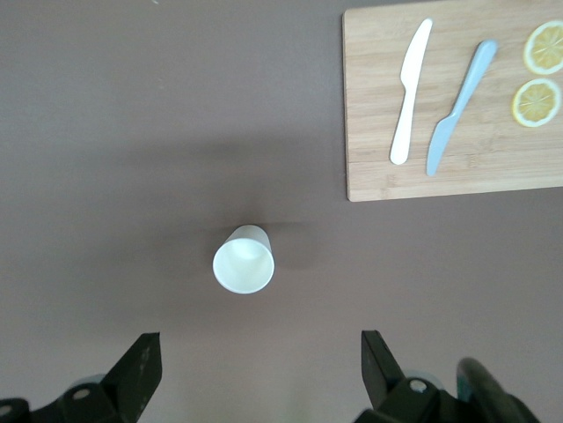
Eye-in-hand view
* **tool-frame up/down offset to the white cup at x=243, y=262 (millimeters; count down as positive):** 49
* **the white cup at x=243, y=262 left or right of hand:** left
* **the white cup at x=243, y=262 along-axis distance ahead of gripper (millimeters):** 326
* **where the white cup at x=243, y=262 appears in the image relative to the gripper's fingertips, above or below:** above
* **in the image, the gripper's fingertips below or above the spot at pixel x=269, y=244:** below
